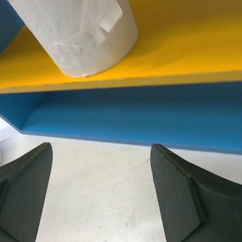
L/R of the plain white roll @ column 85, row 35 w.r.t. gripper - left
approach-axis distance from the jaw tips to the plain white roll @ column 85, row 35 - 11.4 cm
